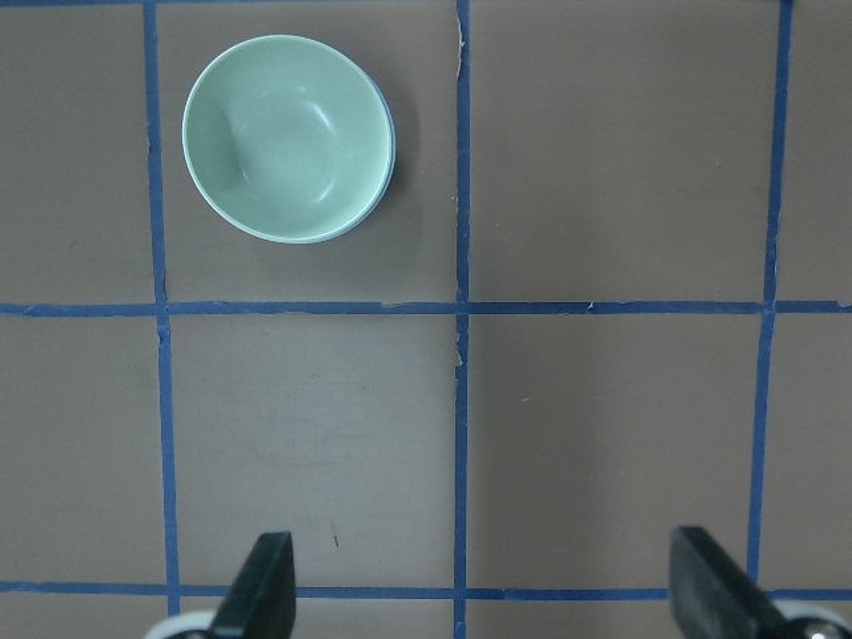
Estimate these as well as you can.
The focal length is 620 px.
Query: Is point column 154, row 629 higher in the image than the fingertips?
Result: No
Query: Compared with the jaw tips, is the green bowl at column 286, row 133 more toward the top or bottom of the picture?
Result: Top
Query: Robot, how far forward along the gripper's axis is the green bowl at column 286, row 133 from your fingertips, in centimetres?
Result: 32.3 centimetres
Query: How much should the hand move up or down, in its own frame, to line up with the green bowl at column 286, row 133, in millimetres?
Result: Up: 163 millimetres
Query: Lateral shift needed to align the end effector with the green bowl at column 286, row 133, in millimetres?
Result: Left: 122 millimetres
